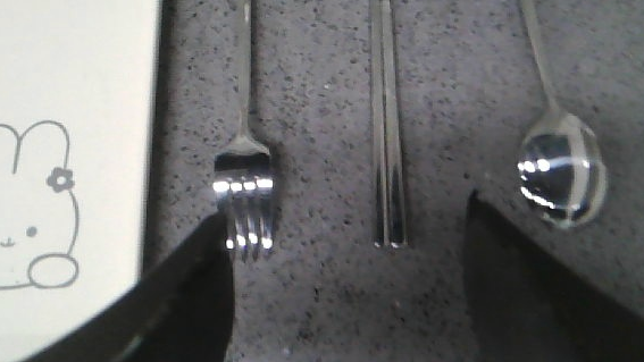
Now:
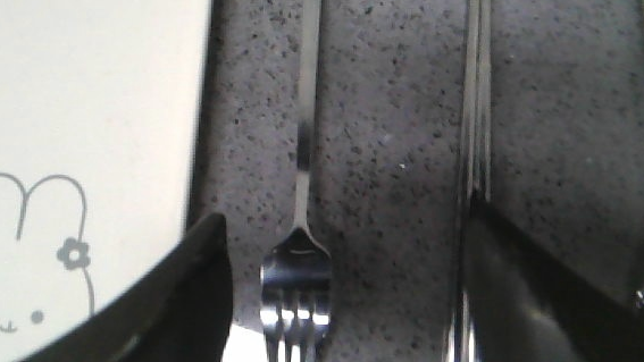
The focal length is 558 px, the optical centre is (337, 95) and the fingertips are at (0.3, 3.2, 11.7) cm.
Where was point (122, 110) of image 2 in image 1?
[95, 67]
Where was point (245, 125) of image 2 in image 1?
[197, 69]
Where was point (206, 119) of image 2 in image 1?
[164, 68]
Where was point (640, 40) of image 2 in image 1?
out of view
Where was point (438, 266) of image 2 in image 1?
[362, 158]
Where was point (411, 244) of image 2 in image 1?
[339, 145]
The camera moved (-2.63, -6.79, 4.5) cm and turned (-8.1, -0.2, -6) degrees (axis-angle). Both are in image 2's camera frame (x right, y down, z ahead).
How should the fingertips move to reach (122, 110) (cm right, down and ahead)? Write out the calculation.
Match in image 1: (95, 67)
Lens distortion: small
Corrected for the turn = (95, 67) rotated by (8.1, 0.2, 6) degrees = (101, -39)
Parallax in y = -39 - 110 = -149 px
Pixels from centre = -39 - 95 = -134 px
Depth = (focal length * move down - pixels from centre * move ahead) / parallax = (558 * (-6.79) - (-134) * 4.5) / (-149) = (-3788.82 - (-603)) / (-149) = -3185.82 / (-149) = 21.4 cm
Right of the camera = (x - centre x) * depth / focal length = (122 - 337) * 21.4 / 558 = -8.2 cm
Down from the camera = (y - centre y) * depth / focal length = (110 - 95) * 21.4 / 558 = 0.6 cm
From the fingertips = (right, down, depth) - fingertips = (-8.2, 0.6, 21.4) - (0.3, 3.2, 11.7) = (-8.5, -2.6, 9.7) cm
Between the fingers? no
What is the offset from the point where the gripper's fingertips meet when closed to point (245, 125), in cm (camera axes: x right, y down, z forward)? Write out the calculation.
Match in image 1: (197, 69)
Lens distortion: small
Corrected for the turn = (197, 69) rotated by (8.1, 0.2, 6) degrees = (204, -26)
Parallax in y = -26 - 125 = -151 px
Pixels from centre = -26 - 95 = -121 px
Depth = (focal length * move down - pixels from centre * move ahead) / parallax = (558 * (-6.79) - (-121) * 4.5) / (-151) = (-3788.82 - (-544.5)) / (-151) = -3244.32 / (-151) = 21.5 cm
Right of the camera = (x - centre x) * depth / focal length = (245 - 337) * 21.5 / 558 = -3.5 cm
Down from the camera = (y - centre y) * depth / focal length = (125 - 95) * 21.5 / 558 = 1.2 cm
From the fingertips = (right, down, depth) - fingertips = (-3.5, 1.2, 21.5) - (0.3, 3.2, 11.7) = (-3.8, -2.0, 9.8) cm
Between the fingers? no
